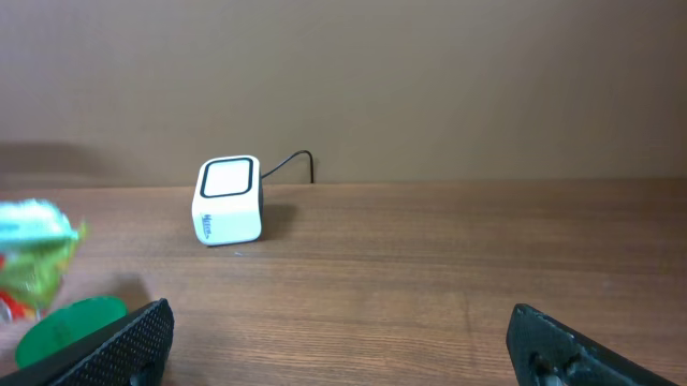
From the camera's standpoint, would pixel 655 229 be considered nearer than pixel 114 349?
No

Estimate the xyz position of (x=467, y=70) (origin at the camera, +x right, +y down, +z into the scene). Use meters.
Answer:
(0.194, -0.185, 0.528)

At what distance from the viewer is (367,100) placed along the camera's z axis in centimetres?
56.6

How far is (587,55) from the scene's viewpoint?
0.501 m

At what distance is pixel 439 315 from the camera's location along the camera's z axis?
0.339 meters

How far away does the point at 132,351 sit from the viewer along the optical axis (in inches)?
3.05

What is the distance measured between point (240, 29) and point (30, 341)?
1.538 ft

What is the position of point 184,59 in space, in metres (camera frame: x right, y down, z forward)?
(-0.257, -0.218, 0.570)

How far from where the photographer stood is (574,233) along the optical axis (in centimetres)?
44.9

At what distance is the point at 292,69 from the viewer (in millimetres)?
557

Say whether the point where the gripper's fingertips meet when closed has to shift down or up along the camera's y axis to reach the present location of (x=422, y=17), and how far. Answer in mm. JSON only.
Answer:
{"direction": "up", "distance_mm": 287}

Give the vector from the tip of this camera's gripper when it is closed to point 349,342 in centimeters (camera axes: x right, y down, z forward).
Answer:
(0.9, 10.3, 22.2)

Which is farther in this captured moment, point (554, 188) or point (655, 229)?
point (554, 188)

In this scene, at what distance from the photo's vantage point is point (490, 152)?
585 mm

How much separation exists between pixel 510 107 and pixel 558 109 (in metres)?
0.073

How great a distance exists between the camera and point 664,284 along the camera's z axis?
35.6 cm

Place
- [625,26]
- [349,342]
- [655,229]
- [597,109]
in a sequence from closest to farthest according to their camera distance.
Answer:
[349,342]
[655,229]
[625,26]
[597,109]

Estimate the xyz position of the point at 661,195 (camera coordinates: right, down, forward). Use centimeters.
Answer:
(48.3, 0.6, 51.8)

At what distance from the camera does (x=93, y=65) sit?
1.938 ft

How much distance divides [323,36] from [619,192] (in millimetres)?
519

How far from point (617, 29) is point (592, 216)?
26.4 cm

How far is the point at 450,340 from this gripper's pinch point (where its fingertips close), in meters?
0.257

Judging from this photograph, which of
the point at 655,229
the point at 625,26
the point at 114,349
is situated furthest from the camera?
the point at 625,26

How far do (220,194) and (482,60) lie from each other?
42.9 cm

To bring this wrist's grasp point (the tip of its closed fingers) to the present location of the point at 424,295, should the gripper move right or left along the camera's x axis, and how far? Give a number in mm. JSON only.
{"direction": "right", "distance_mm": 89}

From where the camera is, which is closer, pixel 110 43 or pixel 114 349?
pixel 114 349

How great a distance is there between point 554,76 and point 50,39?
81.3cm
